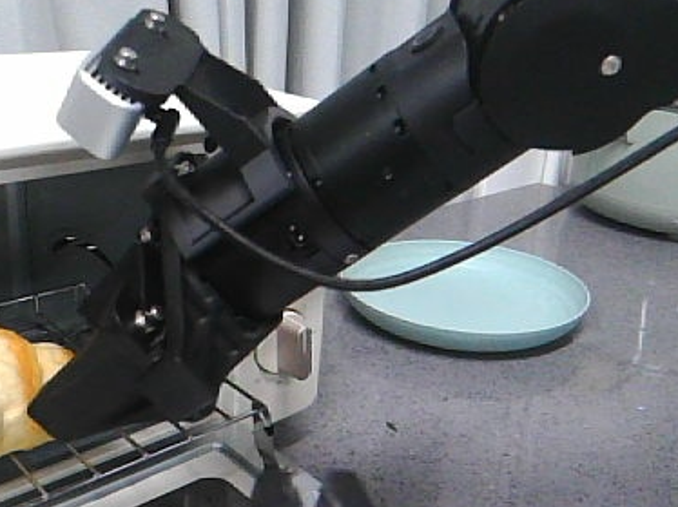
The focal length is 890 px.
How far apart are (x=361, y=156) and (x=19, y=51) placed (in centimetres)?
39.9

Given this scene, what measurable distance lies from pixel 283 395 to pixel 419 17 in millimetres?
512

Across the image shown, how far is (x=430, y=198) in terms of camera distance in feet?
0.990

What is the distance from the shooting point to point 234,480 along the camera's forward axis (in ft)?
1.394

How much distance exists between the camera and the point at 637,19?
0.262m

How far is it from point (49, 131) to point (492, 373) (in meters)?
0.366

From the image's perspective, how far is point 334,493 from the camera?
0.341ft

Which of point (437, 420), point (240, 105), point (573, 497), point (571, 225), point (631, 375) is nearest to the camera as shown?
point (240, 105)

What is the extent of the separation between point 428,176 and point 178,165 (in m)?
0.092

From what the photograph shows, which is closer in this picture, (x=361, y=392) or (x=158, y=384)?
(x=158, y=384)

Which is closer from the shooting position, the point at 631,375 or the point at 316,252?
the point at 316,252

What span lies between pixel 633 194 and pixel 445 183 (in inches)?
25.61

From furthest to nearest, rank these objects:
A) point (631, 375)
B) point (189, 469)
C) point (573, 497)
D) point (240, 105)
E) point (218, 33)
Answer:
point (218, 33) → point (631, 375) → point (573, 497) → point (189, 469) → point (240, 105)

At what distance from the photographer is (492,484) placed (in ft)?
1.616

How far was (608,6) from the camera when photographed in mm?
260

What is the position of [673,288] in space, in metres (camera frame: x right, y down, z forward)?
(0.281, 0.030, 0.766)

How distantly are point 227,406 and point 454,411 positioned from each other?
172 mm

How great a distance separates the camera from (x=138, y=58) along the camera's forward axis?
0.931 feet

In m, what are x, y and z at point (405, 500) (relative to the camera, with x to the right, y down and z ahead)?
(0.035, 0.132, 0.476)

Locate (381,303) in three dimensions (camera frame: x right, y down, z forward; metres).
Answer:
(0.034, 0.039, 0.703)

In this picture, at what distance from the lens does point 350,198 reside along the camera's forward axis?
0.989 ft

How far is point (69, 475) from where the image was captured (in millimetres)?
399

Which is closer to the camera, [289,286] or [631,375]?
[289,286]
